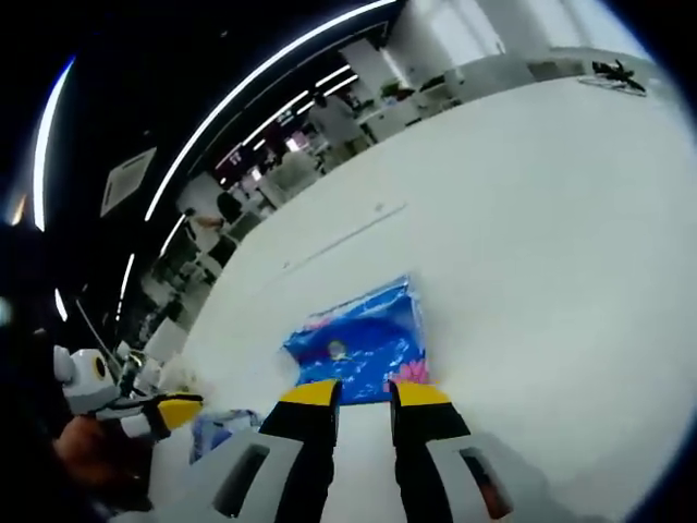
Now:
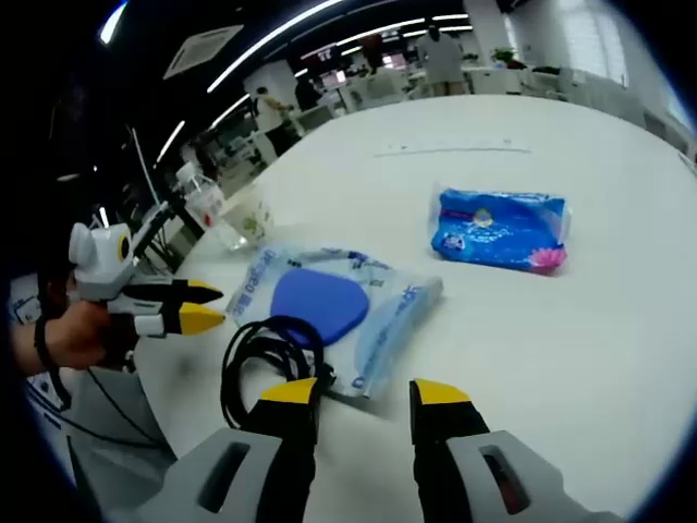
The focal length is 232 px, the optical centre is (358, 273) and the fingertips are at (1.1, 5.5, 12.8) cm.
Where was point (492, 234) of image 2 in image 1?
[352, 364]
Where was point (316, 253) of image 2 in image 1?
[226, 415]
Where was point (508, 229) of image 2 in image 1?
[366, 350]
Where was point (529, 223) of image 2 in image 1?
[386, 334]
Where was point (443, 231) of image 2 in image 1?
[304, 377]
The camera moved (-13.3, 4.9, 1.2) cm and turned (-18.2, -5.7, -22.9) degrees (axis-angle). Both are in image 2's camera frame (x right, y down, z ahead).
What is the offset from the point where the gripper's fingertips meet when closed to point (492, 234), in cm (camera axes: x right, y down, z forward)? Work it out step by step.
Same point in image 1: (352, 364)
Lens distortion: too large to triangulate
Depth: about 18.8 cm
Right of the camera: about 12.5 cm
Down from the camera: about -3.6 cm
Offset = (right, down, depth) - fingertips = (12.5, -3.6, 18.8) - (1.1, 5.5, 12.8) = (11.4, -9.1, 6.0) cm
Is that point where the fingertips would close? no
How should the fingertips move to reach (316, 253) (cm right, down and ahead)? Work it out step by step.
Same point in image 1: (226, 415)
Lens distortion: too large to triangulate
Depth: about 25.2 cm
Right of the camera = (x - centre x) * depth / focal length = (316 - 358) * 25.2 / 232 = -4.6 cm
Down from the camera = (y - centre y) * depth / focal length = (253 - 273) * 25.2 / 232 = -2.2 cm
Offset = (right, down, depth) - fingertips = (-4.6, -2.2, 25.2) - (1.1, 5.5, 12.8) = (-5.7, -7.7, 12.4) cm
Is that point where the fingertips would close? no
